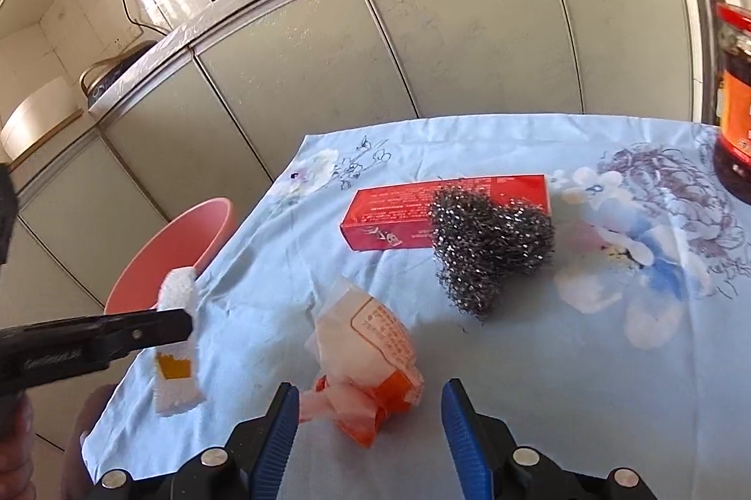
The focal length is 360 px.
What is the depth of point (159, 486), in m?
0.068
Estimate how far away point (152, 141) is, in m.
0.751
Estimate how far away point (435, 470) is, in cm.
14.0
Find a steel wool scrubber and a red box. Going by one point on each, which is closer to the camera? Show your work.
Steel wool scrubber: pixel (490, 246), depth ~ 16.5 cm
Red box: pixel (392, 209), depth ~ 22.8 cm
Comparison: 16.5 < 22.8
Answer: steel wool scrubber
